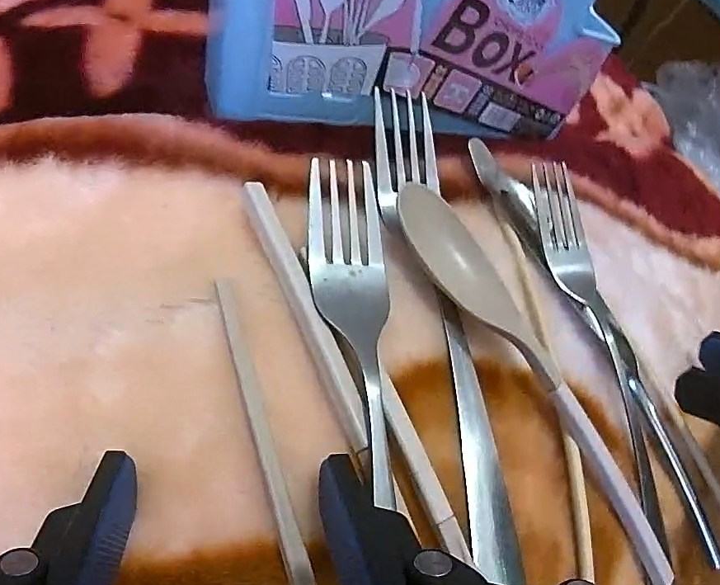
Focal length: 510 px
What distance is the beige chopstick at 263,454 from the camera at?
12.2 cm

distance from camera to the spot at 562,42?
19.7 cm

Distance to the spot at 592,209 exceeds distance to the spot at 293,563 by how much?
12.1 cm

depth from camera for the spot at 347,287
14.7 cm

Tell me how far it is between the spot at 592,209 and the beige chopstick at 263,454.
19.3 cm

